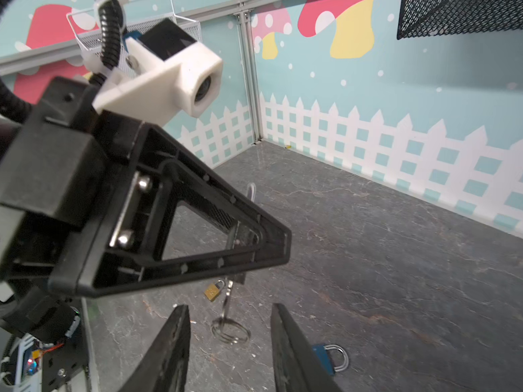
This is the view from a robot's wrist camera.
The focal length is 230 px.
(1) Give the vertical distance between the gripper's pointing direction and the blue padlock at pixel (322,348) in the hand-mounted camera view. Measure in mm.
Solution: down: 252 mm
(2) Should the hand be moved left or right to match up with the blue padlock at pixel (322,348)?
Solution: right
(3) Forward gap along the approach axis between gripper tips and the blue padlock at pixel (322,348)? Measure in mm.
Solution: 136 mm
